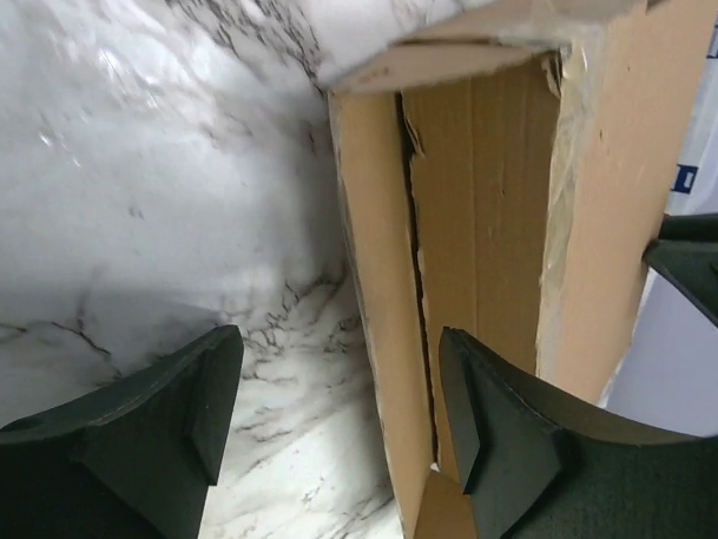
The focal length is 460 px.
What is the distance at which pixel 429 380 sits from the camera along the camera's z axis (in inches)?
9.68

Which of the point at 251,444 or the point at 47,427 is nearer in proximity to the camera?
the point at 47,427

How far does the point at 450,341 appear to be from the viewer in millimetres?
133

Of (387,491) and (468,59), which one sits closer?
(468,59)

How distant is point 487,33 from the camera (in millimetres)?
140

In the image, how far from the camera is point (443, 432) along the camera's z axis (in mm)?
260

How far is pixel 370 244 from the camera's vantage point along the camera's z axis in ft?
0.52

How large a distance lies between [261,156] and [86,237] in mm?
54

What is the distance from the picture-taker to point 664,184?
289mm

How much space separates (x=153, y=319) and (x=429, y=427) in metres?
0.18

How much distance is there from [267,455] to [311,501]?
2.03 inches

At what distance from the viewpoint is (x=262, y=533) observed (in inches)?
7.85

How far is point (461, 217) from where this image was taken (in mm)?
174

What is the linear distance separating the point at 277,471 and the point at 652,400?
764 millimetres

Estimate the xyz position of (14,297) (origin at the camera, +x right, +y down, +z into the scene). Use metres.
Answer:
(-0.079, 0.007, 0.105)

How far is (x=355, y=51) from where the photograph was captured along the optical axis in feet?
0.51

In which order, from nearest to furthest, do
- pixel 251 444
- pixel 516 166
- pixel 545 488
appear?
pixel 545 488
pixel 516 166
pixel 251 444

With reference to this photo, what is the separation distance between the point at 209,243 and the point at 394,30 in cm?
9.9

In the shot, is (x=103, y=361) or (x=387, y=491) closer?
(x=103, y=361)

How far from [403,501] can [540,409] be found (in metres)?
0.18

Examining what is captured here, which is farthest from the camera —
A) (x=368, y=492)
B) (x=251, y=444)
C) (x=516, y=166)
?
(x=368, y=492)

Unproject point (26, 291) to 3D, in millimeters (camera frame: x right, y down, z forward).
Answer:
(-78, 5, 107)

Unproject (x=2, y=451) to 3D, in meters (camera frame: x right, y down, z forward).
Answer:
(-0.039, 0.020, 0.049)
